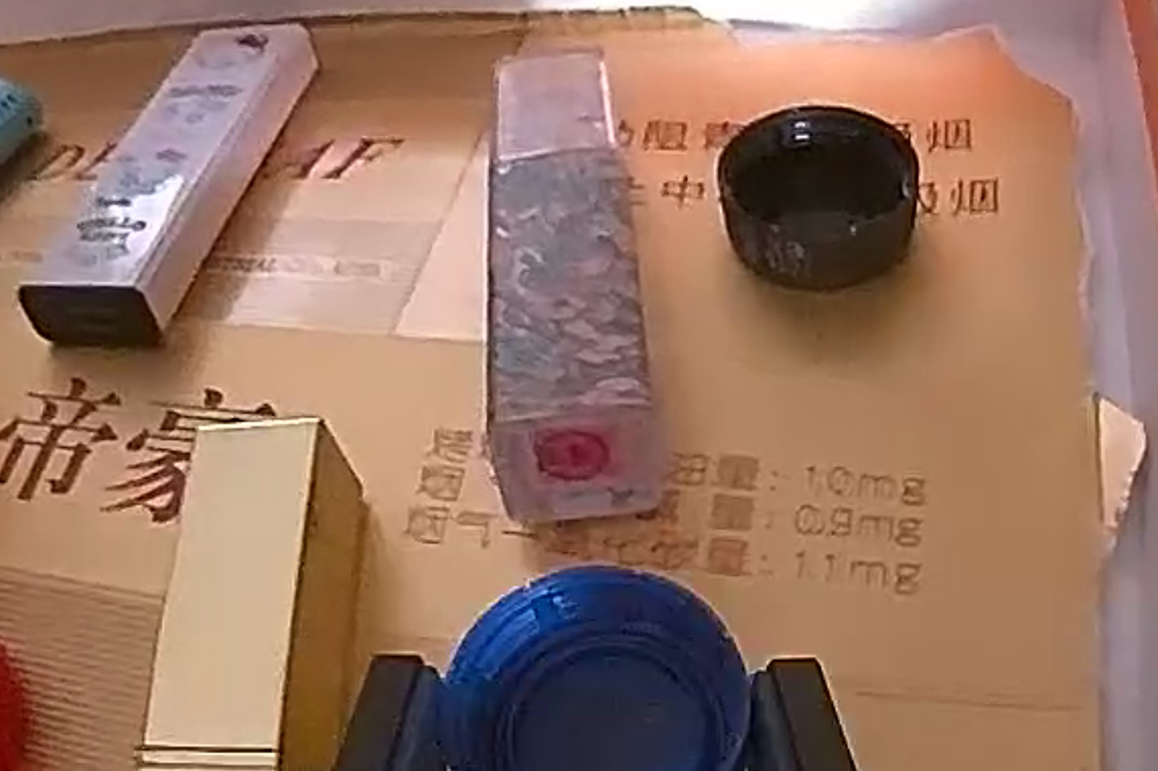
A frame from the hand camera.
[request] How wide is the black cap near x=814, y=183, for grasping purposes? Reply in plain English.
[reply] Best guess: 2.9 centimeters.
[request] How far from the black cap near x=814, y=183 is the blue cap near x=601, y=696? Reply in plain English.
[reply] Around 9.2 centimeters.
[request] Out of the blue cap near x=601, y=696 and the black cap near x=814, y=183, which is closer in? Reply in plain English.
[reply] The blue cap is closer.
